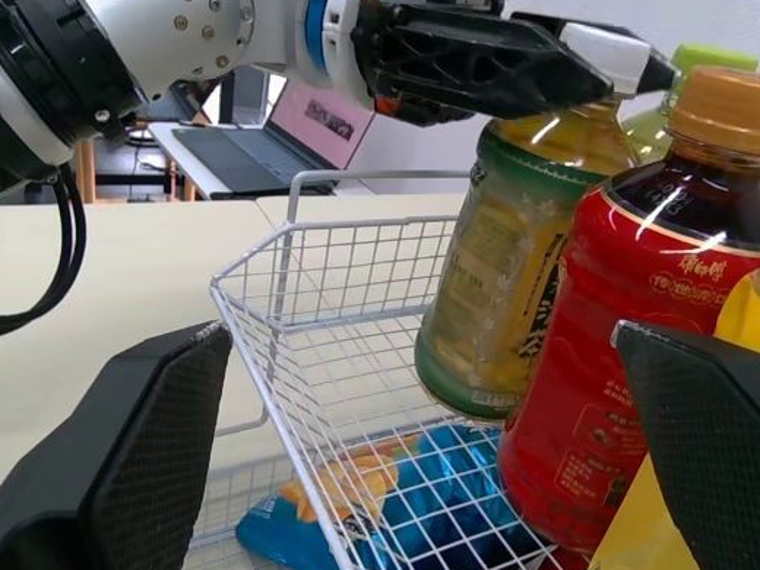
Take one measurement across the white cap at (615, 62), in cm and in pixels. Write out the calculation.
Real size ≈ 2.3 cm
Opposite edges: (567, 46), (642, 71)
Size in the image = √((642 - 567)² + (71 - 46)²) = 79 px
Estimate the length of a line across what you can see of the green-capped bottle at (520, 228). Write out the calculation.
Real size ≈ 15.8 cm
Opposite edges: (437, 398), (616, 34)
Size in the image = √((616 - 437)² + (398 - 34)²) = 406 px
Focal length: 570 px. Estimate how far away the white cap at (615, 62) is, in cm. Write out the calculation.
Depth = focal length × real size / size in the image = 570 × 2.3 / 79 = 16.6 cm
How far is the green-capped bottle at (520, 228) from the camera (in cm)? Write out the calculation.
Depth = focal length × real size / size in the image = 570 × 15.8 / 406 = 22.2 cm
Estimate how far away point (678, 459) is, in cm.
8.5
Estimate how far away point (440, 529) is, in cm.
26.3
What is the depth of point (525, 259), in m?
0.207
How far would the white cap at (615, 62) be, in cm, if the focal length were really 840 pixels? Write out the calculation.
Depth = focal length × real size / size in the image = 840 × 2.3 / 79 = 24.5 cm
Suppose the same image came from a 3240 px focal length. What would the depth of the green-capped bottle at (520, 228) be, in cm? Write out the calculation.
Depth = focal length × real size / size in the image = 3240 × 15.8 / 406 = 126.1 cm
